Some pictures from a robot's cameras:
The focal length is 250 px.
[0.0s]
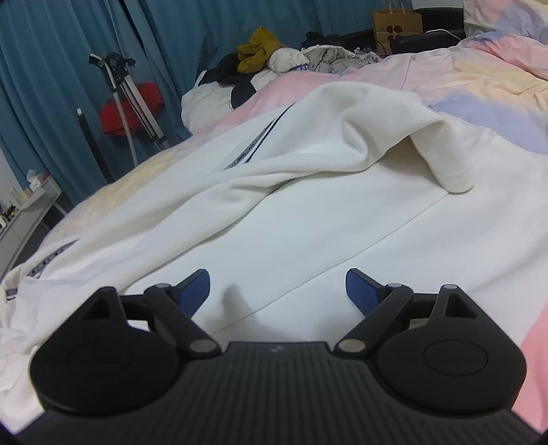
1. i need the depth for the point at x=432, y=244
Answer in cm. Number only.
17.3
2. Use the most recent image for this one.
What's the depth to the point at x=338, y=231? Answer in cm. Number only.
21.3
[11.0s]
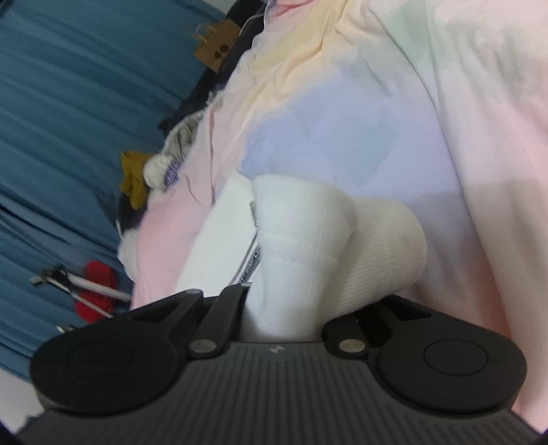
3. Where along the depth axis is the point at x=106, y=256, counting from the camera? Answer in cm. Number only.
132.1
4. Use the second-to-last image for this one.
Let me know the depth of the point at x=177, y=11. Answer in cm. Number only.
102.7
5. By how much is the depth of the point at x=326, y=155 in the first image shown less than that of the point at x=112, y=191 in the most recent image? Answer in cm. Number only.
102.8
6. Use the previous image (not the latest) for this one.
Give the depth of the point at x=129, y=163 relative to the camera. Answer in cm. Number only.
145.7
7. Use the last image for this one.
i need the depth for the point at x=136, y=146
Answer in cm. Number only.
130.8
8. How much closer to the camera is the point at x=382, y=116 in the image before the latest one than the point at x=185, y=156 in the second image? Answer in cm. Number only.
73.1
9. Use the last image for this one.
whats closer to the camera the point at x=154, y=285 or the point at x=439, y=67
point at x=439, y=67
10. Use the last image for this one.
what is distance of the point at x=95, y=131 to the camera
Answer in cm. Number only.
114.7
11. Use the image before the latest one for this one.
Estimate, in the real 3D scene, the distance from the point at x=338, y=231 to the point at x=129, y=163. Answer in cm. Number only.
166.2
